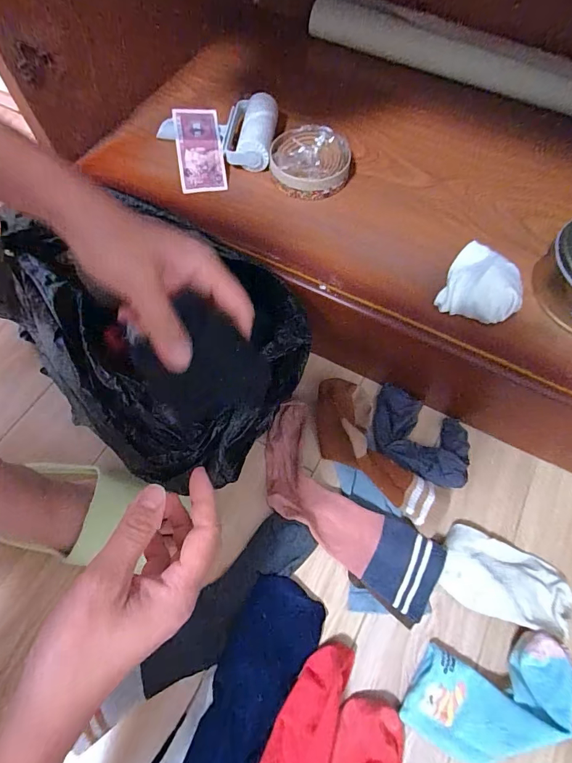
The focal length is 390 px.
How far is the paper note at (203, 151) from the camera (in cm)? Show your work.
Opposite edges: (194, 109), (205, 192)
Actual span ≈ 11.1 cm
Apparent span = √((205 − 194)² + (192 − 109)²) = 84 px
Distance = focal length × actual span ÷ apparent span = 390 × 11.1 ÷ 84 = 51.5 cm
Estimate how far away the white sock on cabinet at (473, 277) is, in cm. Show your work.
Opposite edges: (447, 272), (521, 307)
Actual span ≈ 8.7 cm
Apparent span = √((521 − 447)² + (307 − 272)²) = 82 px
Distance = focal length × actual span ÷ apparent span = 390 × 8.7 ÷ 82 = 41.4 cm
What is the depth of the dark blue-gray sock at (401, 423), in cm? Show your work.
Opposite edges: (373, 411), (469, 465)
Actual span ≈ 14.2 cm
Apparent span = √((469 − 373)² + (465 − 411)²) = 110 px
Distance = focal length × actual span ÷ apparent span = 390 × 14.2 ÷ 110 = 50.3 cm
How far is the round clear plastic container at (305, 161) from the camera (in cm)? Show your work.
Opposite edges: (269, 161), (352, 161)
Actual span ≈ 10.7 cm
Apparent span = 352 − 269 = 83 px
Distance = focal length × actual span ÷ apparent span = 390 × 10.7 ÷ 83 = 50.3 cm
